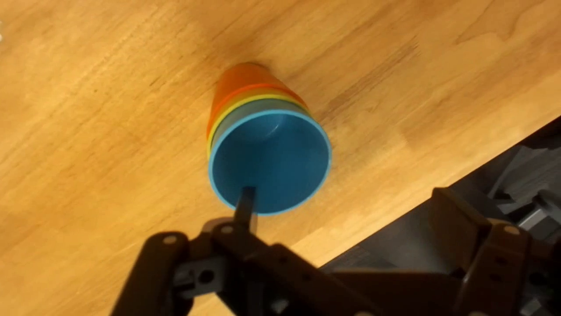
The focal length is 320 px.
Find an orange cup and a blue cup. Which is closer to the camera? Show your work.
Orange cup: pixel (248, 76), depth ≈ 23.8 cm
Blue cup: pixel (271, 147), depth ≈ 26.8 cm
Depths: 23.8 < 26.8
Answer: orange cup
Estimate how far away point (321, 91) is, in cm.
31.7
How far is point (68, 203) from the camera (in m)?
0.324
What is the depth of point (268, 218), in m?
0.397
